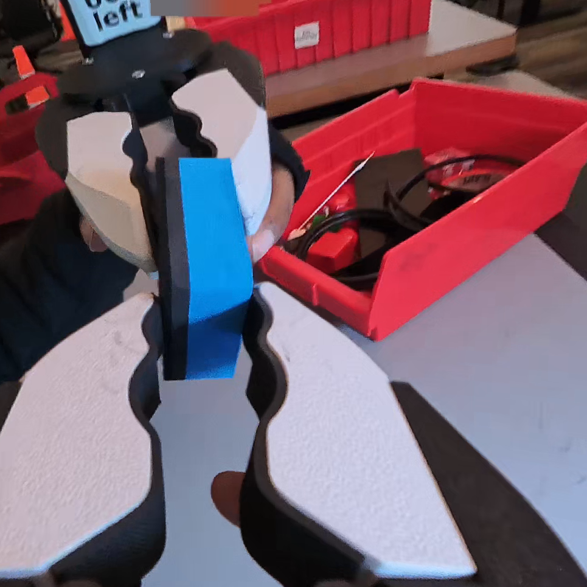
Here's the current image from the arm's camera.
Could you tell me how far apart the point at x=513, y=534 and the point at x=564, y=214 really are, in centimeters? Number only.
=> 55.6
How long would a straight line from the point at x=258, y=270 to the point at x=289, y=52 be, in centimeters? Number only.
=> 50.2
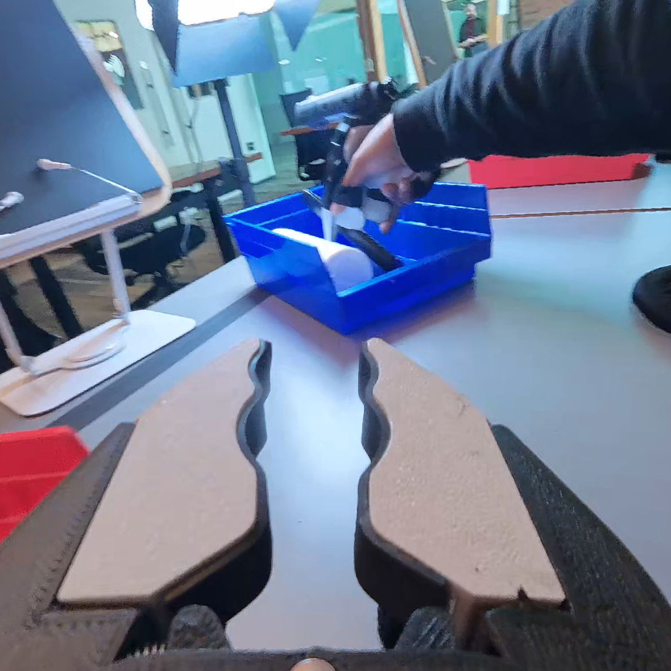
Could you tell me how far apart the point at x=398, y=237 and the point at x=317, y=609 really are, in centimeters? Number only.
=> 52.7
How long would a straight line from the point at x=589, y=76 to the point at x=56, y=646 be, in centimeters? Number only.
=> 42.3
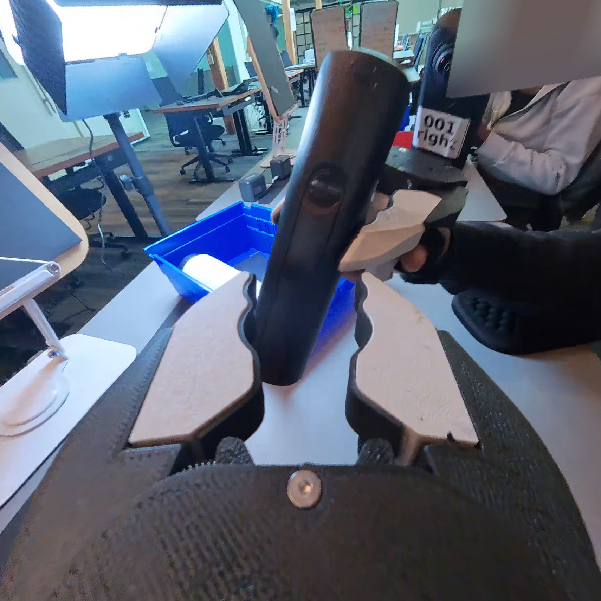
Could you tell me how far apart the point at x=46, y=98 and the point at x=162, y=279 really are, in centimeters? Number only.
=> 547.5
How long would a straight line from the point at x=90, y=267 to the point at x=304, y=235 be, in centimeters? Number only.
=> 251.7
